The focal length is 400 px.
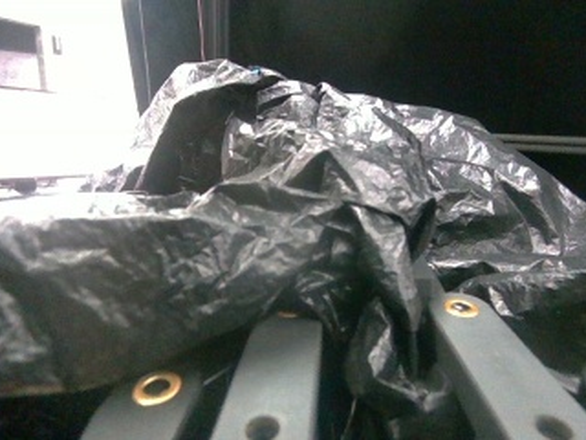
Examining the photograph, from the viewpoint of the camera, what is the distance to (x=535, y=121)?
1.048m

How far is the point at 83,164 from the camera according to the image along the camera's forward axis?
1839 mm

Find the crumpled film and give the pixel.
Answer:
(321, 241)

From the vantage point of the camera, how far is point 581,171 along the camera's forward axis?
3.327 ft

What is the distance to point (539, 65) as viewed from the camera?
1.014 m

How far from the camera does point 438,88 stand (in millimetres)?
1171

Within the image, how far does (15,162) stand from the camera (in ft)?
5.298

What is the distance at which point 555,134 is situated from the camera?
1.031 metres
